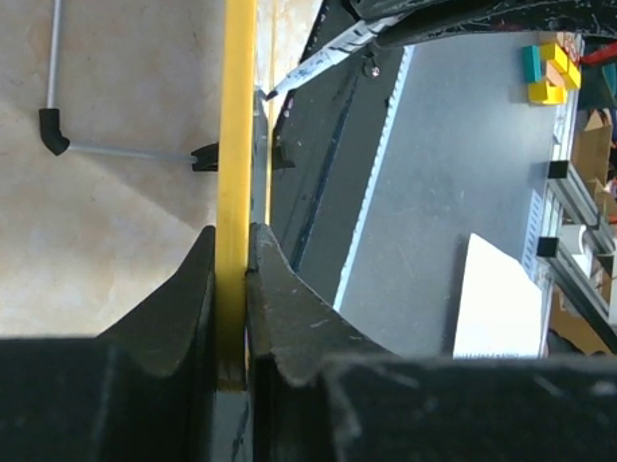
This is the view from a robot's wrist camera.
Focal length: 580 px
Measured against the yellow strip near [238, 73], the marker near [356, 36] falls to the right in the image.
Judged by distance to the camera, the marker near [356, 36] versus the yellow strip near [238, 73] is farther.
